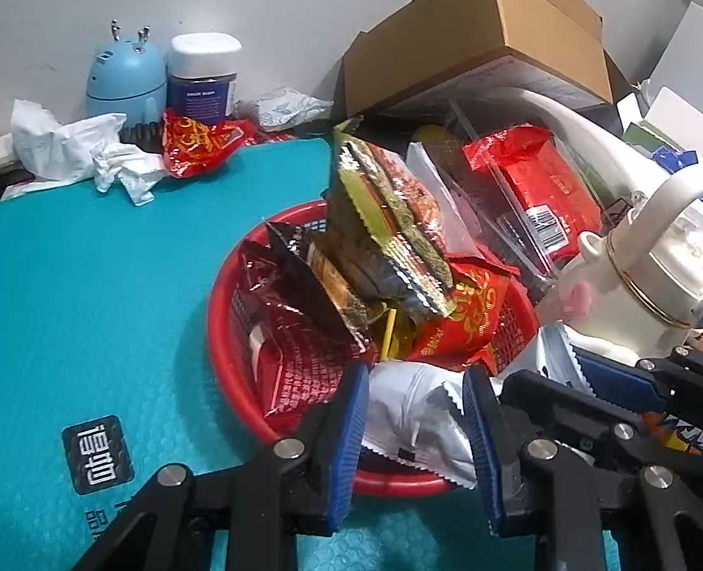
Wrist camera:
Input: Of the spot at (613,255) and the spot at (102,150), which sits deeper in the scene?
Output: the spot at (102,150)
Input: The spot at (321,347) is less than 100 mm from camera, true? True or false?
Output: false
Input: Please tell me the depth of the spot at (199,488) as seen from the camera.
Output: approximately 73 mm
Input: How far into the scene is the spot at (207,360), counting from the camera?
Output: approximately 219 mm
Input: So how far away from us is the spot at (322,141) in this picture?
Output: approximately 392 mm
